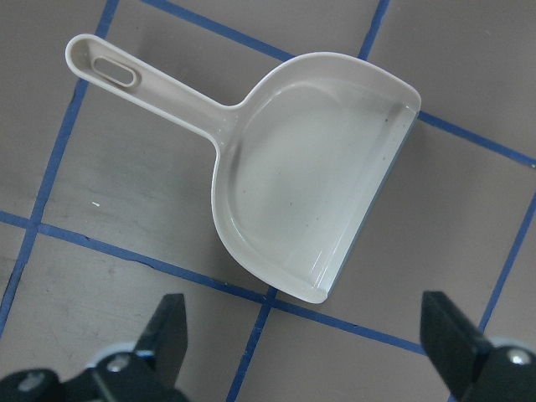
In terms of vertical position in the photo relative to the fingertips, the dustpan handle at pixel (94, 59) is further up.
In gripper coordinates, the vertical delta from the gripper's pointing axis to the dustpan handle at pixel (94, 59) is 11 cm up.
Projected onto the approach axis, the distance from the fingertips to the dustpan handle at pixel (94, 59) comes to 16 cm.
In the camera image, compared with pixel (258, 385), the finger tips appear higher.
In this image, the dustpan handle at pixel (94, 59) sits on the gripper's left.
